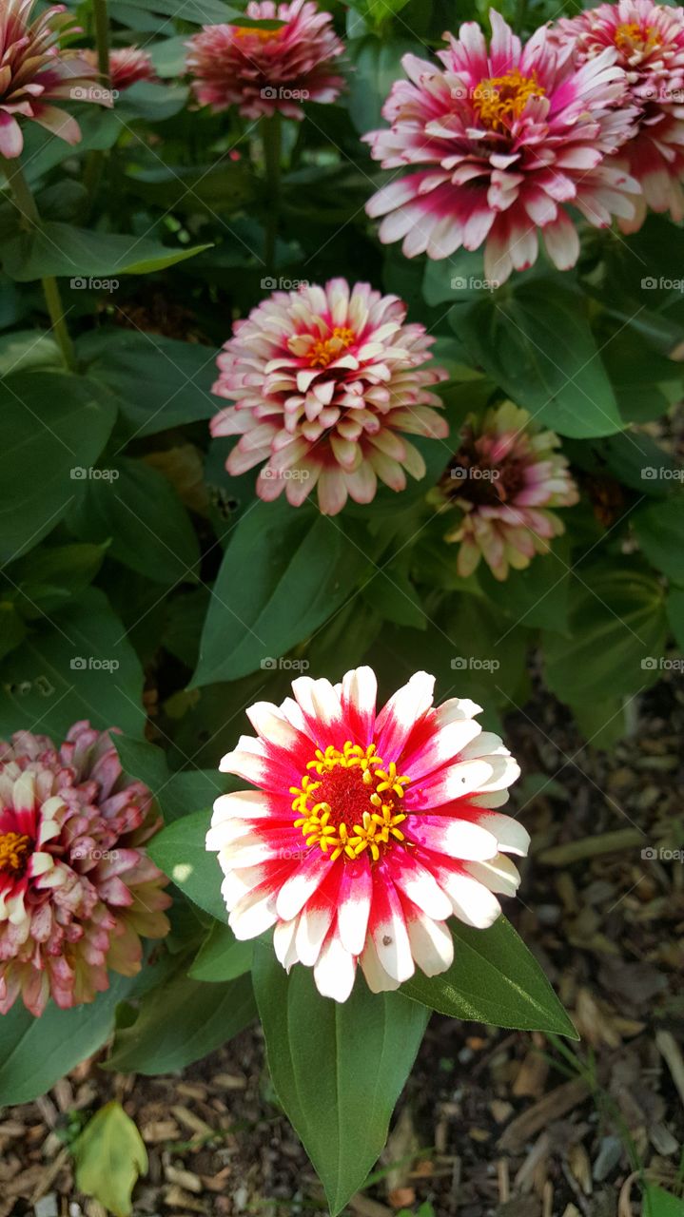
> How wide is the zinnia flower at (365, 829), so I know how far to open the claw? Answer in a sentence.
The breadth of the zinnia flower at (365, 829) is about 6.8 centimetres.
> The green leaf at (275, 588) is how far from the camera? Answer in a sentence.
The estimated depth of the green leaf at (275, 588) from the camera is 37.3 centimetres.
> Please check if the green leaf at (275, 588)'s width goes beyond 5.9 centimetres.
No.
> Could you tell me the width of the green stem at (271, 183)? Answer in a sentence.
A gripper closing on the green stem at (271, 183) needs an opening of about 0.4 centimetres.
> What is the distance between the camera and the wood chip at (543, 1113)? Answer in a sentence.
The wood chip at (543, 1113) has a depth from the camera of 43.6 centimetres.
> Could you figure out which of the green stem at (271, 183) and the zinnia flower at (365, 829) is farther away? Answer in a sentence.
Between the green stem at (271, 183) and the zinnia flower at (365, 829), the more distant from the lens is the green stem.
